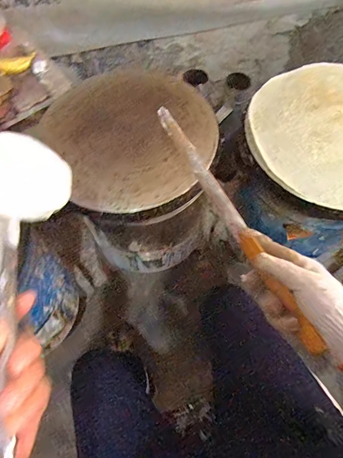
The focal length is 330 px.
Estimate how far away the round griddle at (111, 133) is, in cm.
72.1
